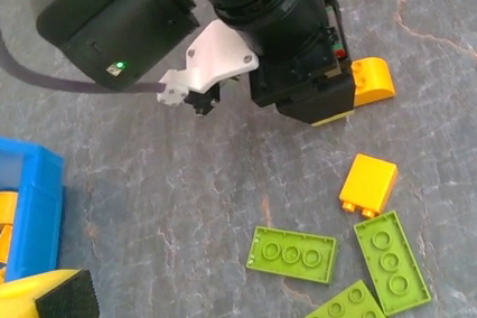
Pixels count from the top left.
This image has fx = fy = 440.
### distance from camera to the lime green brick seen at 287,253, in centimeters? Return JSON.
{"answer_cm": 32.6}

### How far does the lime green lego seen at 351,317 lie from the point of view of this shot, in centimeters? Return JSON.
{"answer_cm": 28.3}

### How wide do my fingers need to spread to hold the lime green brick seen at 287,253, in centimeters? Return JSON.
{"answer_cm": 3.1}

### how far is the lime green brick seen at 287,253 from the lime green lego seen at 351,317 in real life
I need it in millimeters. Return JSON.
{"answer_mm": 67}

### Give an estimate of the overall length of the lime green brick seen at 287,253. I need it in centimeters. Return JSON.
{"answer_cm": 6.4}

